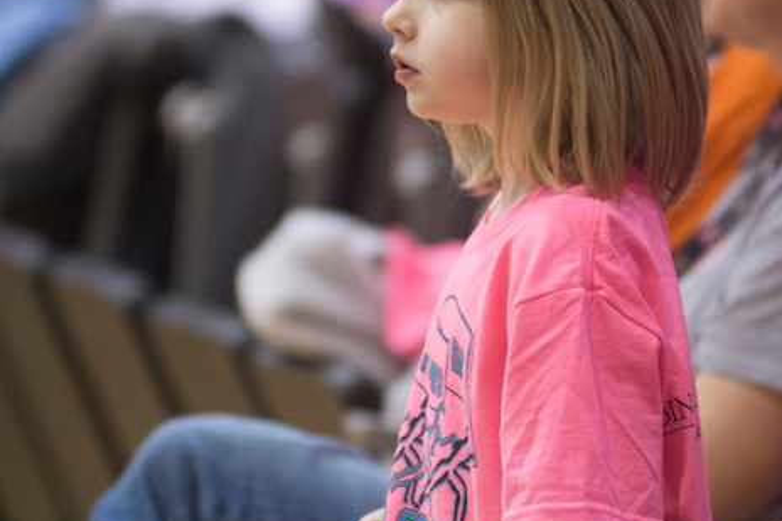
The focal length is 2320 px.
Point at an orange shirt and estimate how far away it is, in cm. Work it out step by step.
Location: (727, 130)
Endpoints: (678, 247), (759, 53)
Apparent size = √((759 - 678)² + (247 - 53)²) = 210 px
True size ≈ 17.1 cm
Distance = focal length × true size / apparent size = 2320 × 17.1 / 210 = 188.9 cm
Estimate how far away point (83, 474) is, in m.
2.424
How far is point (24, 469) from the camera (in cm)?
250.8
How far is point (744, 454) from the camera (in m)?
1.567
